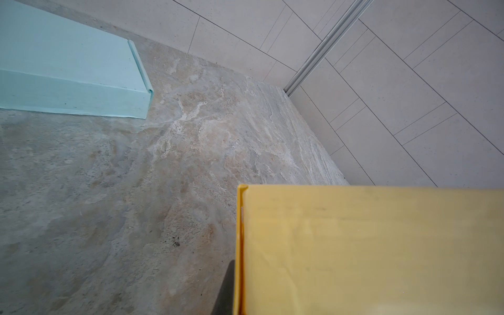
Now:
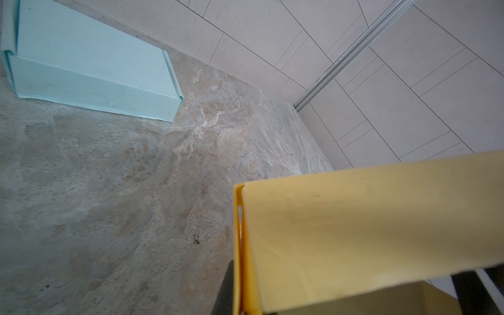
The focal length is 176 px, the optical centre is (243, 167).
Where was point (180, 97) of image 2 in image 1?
[150, 90]
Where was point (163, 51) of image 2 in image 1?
[128, 41]
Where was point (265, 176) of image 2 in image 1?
[253, 167]
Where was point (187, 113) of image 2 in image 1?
[162, 107]
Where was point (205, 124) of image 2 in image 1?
[184, 118]
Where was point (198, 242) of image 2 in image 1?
[178, 245]
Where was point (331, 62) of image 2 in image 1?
[320, 39]
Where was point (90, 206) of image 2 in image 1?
[51, 220]
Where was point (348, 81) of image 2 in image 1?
[338, 58]
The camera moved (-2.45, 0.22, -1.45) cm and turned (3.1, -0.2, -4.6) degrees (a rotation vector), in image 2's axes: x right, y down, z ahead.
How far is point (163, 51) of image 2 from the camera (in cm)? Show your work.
In image 1: (128, 41)
Lens distortion: small, but non-square pixels can throw off triangulation
Depth ≈ 28.0 cm
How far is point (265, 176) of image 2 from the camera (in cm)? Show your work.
In image 1: (253, 167)
Lens distortion: small
Corrected for the turn = (253, 167) rotated by (-3.1, 0.2, 4.6) degrees = (253, 177)
Shift in x = 253 - 265 = -12 px
Pixels from centre = 253 - 243 = 10 px
Depth = (focal length * move right - pixels from centre * move ahead) / shift = (176 * (-2.45) - 10 * (-1.45)) / (-12) = (-431.2 - (-14.5)) / (-12) = -416.7 / (-12) = 34.7 cm
